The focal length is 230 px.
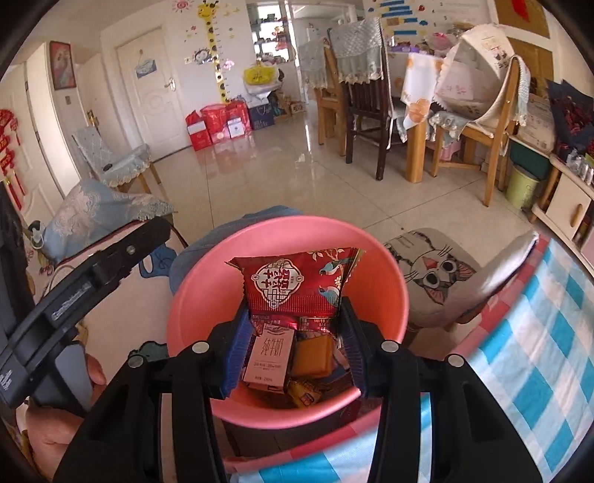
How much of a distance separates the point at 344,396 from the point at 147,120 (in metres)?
3.385

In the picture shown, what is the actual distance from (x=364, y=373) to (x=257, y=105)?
3041 mm

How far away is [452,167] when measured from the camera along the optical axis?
1.327 m

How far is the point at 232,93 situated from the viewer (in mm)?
2442

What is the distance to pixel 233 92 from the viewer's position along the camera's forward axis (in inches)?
95.82

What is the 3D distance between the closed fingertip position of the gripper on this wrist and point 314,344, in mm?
180

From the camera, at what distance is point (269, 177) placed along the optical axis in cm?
151.5

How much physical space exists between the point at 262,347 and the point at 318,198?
1038 mm

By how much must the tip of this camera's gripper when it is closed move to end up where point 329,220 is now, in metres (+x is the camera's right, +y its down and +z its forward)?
(0.034, -0.065, 0.128)

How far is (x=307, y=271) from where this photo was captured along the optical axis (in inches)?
4.36

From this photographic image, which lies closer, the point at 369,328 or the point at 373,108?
the point at 369,328

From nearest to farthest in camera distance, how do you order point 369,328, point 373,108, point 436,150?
1. point 369,328
2. point 373,108
3. point 436,150

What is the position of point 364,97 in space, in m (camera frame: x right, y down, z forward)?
(0.370, -0.830, 1.045)

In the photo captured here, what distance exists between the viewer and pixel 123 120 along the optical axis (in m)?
1.921

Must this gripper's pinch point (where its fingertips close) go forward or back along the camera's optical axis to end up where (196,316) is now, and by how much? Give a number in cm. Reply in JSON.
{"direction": "forward", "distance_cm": 8.2}

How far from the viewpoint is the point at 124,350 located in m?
0.292

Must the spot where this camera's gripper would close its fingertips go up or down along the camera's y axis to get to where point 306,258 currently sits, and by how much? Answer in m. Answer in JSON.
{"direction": "up", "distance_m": 0.031}

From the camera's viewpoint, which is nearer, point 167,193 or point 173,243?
point 173,243

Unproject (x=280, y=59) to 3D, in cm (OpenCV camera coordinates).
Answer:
(-29.3, -308.0, 284.5)

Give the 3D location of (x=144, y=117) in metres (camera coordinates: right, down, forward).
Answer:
(-2.038, -1.689, 2.149)

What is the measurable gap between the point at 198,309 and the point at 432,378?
218mm

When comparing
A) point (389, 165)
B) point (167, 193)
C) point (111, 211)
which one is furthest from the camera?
point (167, 193)

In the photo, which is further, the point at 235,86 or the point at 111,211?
the point at 235,86

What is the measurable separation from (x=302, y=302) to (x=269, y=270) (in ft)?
0.076

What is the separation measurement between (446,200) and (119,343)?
1.463 m

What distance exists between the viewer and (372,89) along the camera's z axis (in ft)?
3.103

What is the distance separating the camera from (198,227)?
118.7 cm
